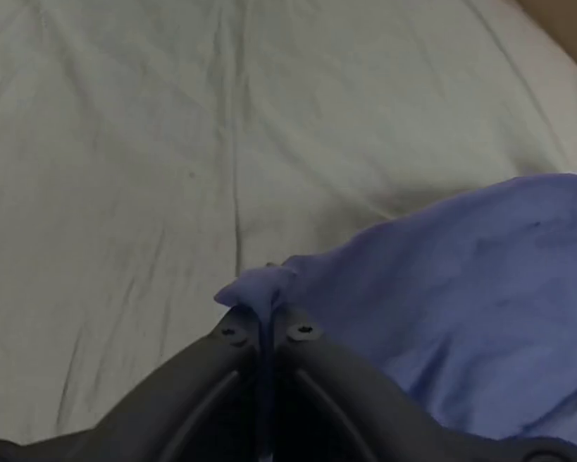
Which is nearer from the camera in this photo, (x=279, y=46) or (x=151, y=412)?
(x=151, y=412)

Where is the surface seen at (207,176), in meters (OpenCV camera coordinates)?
(-0.068, -0.044, 0.328)

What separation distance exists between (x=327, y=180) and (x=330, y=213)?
0.112 feet

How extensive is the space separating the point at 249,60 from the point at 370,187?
0.657 ft

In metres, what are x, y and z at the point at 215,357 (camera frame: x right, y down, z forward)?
(-0.016, 0.029, 0.089)

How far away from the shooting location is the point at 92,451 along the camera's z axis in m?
0.057

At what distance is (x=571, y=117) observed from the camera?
591 mm

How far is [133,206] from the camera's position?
0.296m

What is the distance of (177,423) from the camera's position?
68 mm

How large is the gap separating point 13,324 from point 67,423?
75mm

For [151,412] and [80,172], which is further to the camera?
[80,172]

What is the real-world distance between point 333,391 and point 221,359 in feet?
0.085

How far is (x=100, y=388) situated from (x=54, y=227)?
12.3 centimetres

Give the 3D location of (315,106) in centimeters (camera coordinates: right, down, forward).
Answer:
(2.9, -13.0, 40.8)

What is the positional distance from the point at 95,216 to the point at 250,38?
0.296 m

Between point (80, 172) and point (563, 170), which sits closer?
point (80, 172)

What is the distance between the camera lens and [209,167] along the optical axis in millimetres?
333

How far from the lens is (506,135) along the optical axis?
485 mm

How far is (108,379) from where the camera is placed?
0.232 m

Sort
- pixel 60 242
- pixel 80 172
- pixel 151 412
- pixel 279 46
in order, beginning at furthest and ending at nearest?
pixel 279 46
pixel 80 172
pixel 60 242
pixel 151 412

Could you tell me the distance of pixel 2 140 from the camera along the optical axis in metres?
0.286

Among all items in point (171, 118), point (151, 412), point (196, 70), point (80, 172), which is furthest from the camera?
point (196, 70)

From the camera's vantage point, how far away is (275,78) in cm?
41.6
